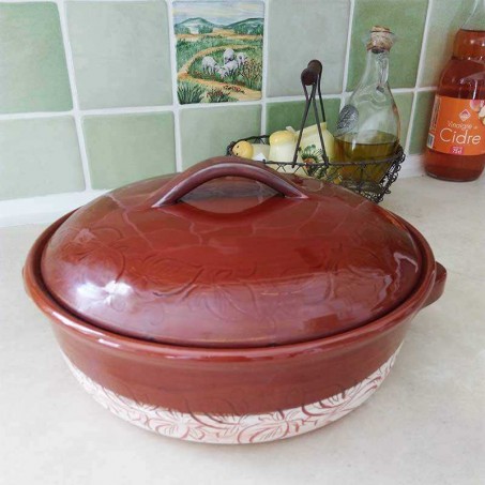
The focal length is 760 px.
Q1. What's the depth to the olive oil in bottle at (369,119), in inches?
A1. Close to 40.1 inches.

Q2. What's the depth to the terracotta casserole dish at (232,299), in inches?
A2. Close to 22.0 inches.

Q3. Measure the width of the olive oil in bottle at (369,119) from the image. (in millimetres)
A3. Probably around 80 millimetres.

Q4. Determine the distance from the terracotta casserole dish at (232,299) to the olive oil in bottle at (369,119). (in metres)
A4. That's roughly 0.534 metres.

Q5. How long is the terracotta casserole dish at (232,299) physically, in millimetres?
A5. 312 millimetres, roughly.

